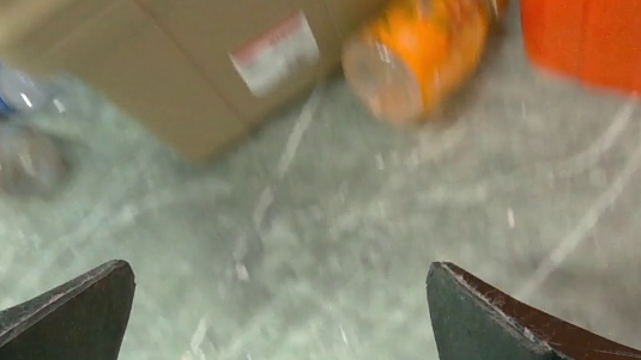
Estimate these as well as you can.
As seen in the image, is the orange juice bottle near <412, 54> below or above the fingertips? Above.
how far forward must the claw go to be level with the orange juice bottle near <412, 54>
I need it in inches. Around 7.0 in.
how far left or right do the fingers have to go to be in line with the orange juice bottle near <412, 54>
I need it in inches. Right: 2.7 in.
